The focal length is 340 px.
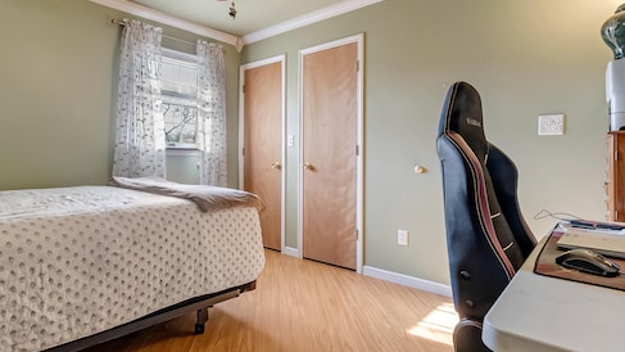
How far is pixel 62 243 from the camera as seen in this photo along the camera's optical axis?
1372 mm

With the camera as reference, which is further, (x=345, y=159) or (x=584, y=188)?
(x=345, y=159)

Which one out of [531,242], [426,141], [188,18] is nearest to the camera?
[531,242]

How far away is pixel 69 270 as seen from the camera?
4.55 feet

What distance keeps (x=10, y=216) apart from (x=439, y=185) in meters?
2.59

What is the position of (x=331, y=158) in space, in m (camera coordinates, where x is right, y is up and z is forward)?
(0.17, 0.17, 3.30)

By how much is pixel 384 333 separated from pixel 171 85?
2.93 m

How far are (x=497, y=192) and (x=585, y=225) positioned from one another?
0.98 ft

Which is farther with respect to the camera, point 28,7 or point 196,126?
point 196,126

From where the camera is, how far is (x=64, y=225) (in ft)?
4.60

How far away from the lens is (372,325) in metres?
2.18

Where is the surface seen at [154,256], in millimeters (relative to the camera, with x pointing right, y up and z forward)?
(-794, -399, 1672)

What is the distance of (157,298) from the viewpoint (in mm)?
1689

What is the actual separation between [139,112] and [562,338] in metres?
3.25

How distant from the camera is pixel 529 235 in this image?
1.35 m

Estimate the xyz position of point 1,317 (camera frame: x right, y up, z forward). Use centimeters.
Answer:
(-116, -53, 121)

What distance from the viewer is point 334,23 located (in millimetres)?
3223

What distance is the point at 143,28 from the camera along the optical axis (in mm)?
3006

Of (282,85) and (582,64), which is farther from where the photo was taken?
(282,85)

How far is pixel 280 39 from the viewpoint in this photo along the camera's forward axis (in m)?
3.63

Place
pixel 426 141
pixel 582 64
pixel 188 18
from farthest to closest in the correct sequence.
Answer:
pixel 188 18 → pixel 426 141 → pixel 582 64

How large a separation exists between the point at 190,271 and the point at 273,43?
2732mm

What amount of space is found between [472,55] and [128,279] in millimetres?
2585
